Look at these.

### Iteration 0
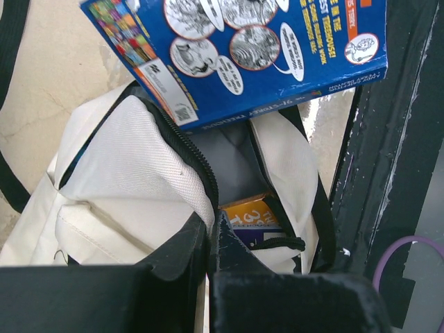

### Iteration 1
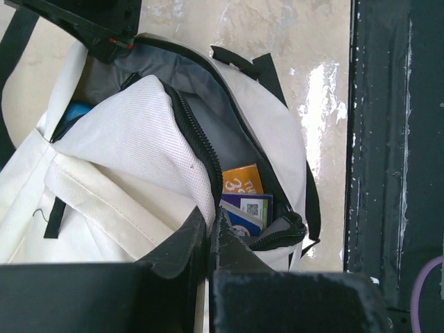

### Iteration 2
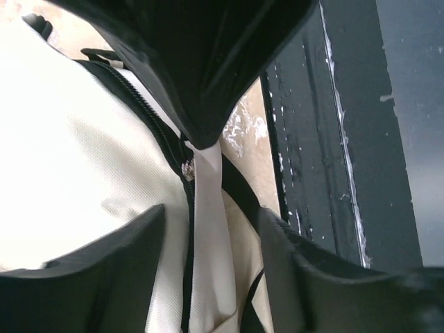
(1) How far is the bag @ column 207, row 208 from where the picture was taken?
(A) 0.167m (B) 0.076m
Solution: (A) 0.167m
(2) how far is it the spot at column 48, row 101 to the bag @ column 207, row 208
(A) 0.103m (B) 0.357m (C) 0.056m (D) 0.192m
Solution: (A) 0.103m
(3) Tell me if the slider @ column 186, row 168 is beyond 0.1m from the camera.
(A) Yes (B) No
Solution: (A) Yes
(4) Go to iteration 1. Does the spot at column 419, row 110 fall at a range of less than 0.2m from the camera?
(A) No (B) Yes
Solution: (A) No
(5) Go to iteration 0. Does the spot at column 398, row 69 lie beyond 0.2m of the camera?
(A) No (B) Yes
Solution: (B) Yes
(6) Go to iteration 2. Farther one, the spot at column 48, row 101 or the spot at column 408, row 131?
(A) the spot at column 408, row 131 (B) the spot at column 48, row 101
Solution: (A) the spot at column 408, row 131
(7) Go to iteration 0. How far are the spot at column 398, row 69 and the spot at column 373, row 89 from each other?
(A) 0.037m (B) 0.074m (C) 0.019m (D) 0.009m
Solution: (A) 0.037m
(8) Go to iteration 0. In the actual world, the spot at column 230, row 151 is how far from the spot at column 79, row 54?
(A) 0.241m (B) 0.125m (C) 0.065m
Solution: (A) 0.241m
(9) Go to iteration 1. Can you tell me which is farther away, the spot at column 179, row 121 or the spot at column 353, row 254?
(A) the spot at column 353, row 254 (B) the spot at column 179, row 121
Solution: (A) the spot at column 353, row 254
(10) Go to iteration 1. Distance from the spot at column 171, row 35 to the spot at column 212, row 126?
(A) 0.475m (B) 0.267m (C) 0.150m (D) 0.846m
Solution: (C) 0.150m
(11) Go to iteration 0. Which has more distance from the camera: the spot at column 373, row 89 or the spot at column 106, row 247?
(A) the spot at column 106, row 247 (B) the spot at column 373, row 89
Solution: (B) the spot at column 373, row 89
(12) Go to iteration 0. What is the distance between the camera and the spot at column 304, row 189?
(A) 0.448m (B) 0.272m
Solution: (B) 0.272m
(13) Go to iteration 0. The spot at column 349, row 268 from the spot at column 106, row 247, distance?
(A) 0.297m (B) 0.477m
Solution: (A) 0.297m
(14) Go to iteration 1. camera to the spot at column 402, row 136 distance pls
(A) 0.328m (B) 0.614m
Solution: (A) 0.328m
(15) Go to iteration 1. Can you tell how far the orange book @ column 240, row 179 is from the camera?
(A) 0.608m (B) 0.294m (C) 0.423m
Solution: (B) 0.294m
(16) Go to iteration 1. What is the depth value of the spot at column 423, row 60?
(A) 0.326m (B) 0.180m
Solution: (A) 0.326m
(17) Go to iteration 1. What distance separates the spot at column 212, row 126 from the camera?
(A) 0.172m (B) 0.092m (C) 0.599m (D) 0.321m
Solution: (D) 0.321m
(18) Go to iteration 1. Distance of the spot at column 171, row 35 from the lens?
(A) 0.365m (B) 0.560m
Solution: (A) 0.365m
